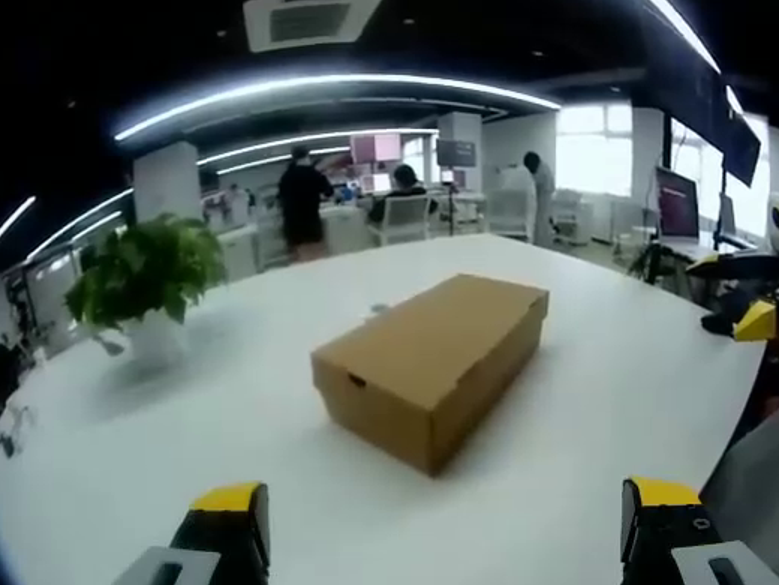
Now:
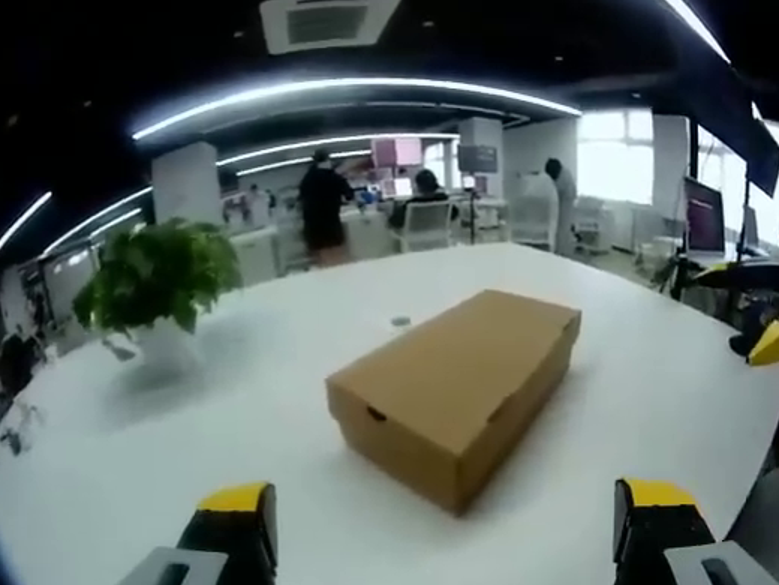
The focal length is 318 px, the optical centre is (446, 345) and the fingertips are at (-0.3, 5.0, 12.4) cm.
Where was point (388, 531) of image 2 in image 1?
[369, 494]
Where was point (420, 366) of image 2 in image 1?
[395, 339]
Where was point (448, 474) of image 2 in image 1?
[422, 431]
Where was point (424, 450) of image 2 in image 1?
[399, 409]
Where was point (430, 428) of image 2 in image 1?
[405, 389]
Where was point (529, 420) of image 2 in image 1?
[500, 390]
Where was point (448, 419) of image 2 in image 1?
[421, 381]
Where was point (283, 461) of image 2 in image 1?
[270, 442]
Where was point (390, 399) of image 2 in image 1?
[368, 367]
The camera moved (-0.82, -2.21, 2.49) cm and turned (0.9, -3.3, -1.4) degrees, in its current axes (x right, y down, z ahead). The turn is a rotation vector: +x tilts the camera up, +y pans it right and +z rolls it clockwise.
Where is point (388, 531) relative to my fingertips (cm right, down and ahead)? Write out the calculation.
Match in image 1: (369, 494)
Lens distortion: too large to triangulate
Depth by eye ~ 23.7 cm
Right of the camera ~ -5.0 cm
Down from the camera ~ 16.1 cm
Offset = (right, down, depth) - fingertips = (-5.0, 16.1, 23.7) - (-0.3, 5.0, 12.4) = (-4.7, 11.1, 11.3) cm
Is that point where the fingertips would close? no
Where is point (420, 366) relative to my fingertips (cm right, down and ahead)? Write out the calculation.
Match in image 1: (395, 339)
Lens distortion: small
With the camera's turn undone = (395, 339) rotated by (-0.9, 3.3, 1.4) degrees = (414, 343)
Disparity in y = 343 - 366 = -23 px
Pixels from centre = 343 - 345 = -2 px
Depth = (focal length * move down - pixels from centre * move ahead) / disparity = (318 * (-2.21) - (-2) * 2.49) / (-23) = (-702.78 - (-4.98)) / (-23) = -697.8 / (-23) = 30.3 cm
Right of the camera = (x - centre x) * depth / focal length = (420 - 446) * 30.3 / 318 = -2.5 cm
Down from the camera = (y - centre y) * depth / focal length = (366 - 345) * 30.3 / 318 = 2.0 cm
Offset = (right, down, depth) - fingertips = (-2.5, 2.0, 30.3) - (-0.3, 5.0, 12.4) = (-2.2, -3.0, 17.9) cm
Is that point where the fingertips would close? no
